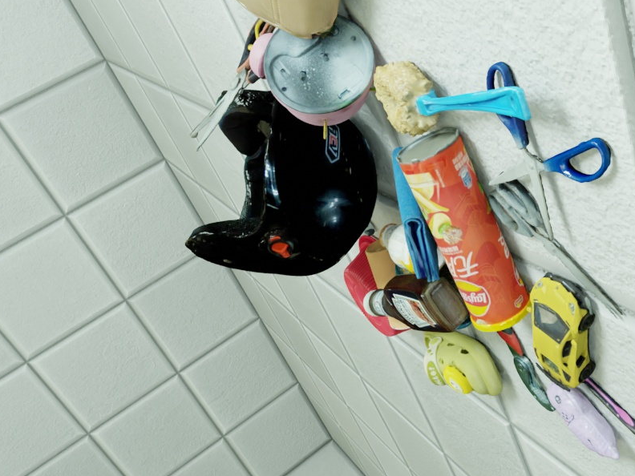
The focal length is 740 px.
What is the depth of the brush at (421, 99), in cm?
66.8
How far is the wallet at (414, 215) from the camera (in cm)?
84.6
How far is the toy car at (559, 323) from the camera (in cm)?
76.6
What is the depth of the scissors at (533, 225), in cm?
71.3
